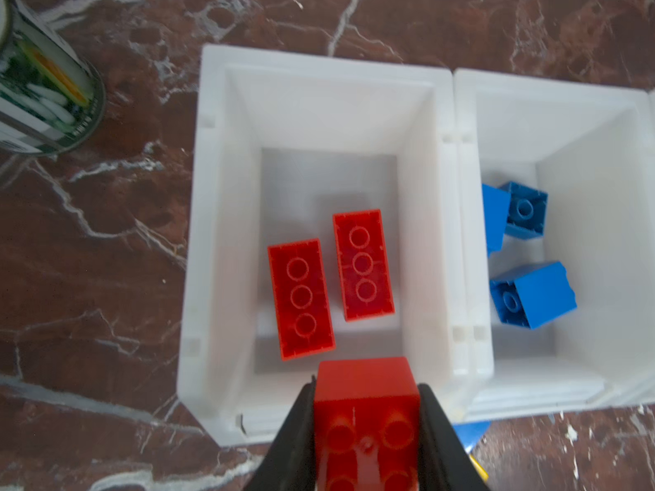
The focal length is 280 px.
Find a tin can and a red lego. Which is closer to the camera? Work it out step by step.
Tin can: at (37, 90), depth: about 15.0 cm
Red lego: at (294, 259), depth: about 17.2 cm
Compare the depths: 15.0 < 17.2
Closer to the camera: tin can
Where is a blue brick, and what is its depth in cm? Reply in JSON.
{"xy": [531, 291], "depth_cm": 18.3}
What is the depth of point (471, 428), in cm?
18.4
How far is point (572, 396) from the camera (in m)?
0.17
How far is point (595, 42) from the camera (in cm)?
26.7
